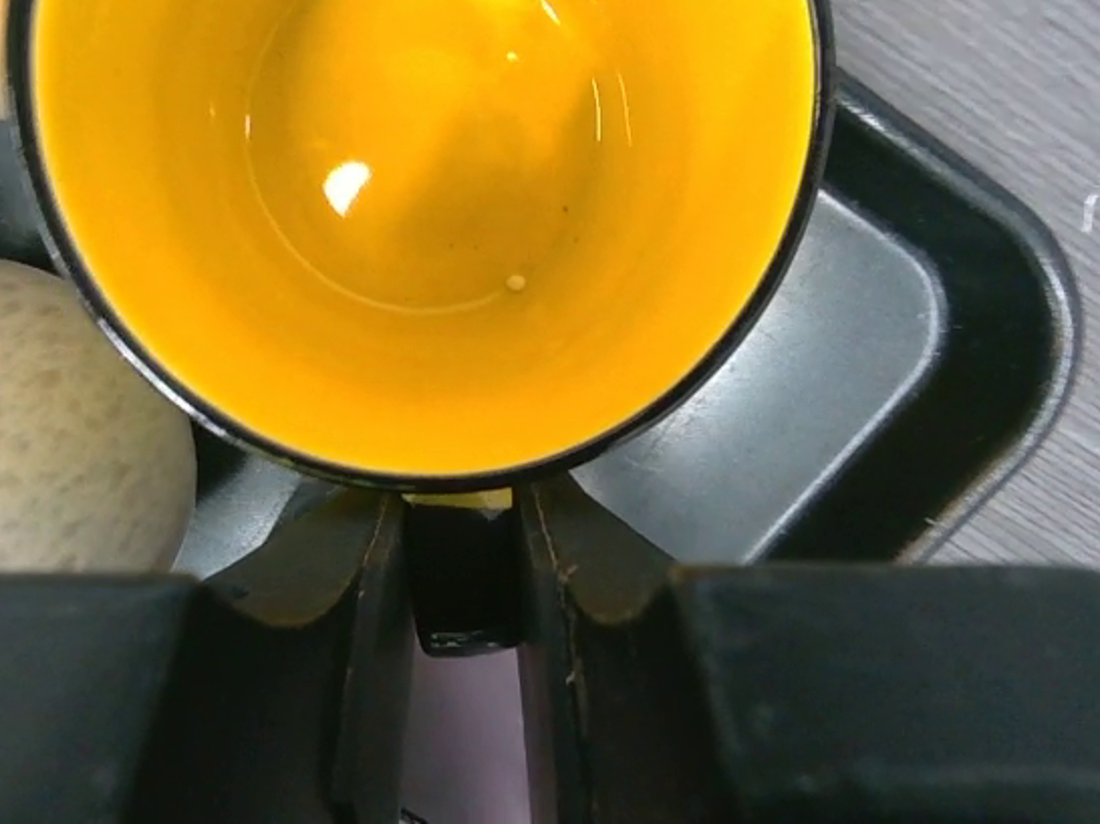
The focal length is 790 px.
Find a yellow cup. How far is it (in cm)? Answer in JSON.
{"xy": [428, 154], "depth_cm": 14.3}
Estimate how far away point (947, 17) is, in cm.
15.6
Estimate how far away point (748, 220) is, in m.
0.099
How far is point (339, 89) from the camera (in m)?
0.137
